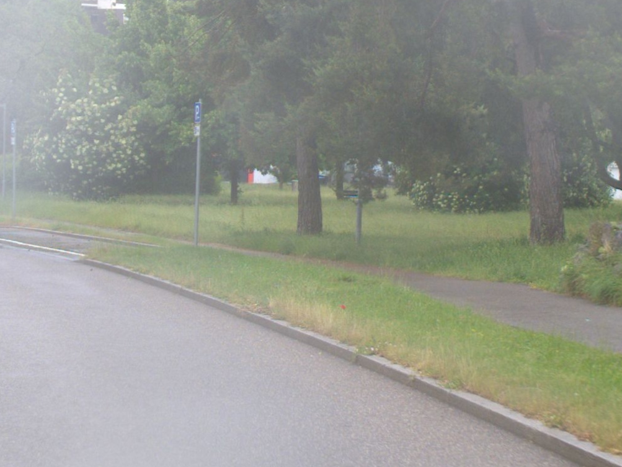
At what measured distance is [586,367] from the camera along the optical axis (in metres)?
16.4

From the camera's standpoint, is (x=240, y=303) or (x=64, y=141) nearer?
(x=240, y=303)

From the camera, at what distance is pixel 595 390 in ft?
45.7

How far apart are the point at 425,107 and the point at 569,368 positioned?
28.0m

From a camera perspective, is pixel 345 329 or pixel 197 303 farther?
pixel 197 303

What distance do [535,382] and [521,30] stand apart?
77.7 ft

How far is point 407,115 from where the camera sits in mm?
43595

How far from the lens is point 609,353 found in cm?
1803

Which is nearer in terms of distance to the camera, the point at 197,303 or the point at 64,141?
the point at 197,303

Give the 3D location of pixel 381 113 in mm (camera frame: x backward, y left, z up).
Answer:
(-40649, -1343, 2280)

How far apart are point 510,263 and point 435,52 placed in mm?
9817

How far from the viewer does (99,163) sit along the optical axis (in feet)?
251

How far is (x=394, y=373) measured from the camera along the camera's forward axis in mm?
17169

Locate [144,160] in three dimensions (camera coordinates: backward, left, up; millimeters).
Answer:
(-77004, 6066, 2621)

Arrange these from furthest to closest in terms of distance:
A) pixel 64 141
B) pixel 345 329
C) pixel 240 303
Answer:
pixel 64 141
pixel 240 303
pixel 345 329

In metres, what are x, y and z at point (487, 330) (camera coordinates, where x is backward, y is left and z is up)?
(-19.22, -1.59, -0.87)

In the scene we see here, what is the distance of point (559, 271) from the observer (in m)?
31.7

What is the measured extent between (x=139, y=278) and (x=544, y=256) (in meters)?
6.29

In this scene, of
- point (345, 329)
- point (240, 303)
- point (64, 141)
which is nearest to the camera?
point (345, 329)

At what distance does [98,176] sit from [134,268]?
142ft

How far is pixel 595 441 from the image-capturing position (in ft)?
40.0

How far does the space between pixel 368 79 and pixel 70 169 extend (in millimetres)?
40469

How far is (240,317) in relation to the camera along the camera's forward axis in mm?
24008
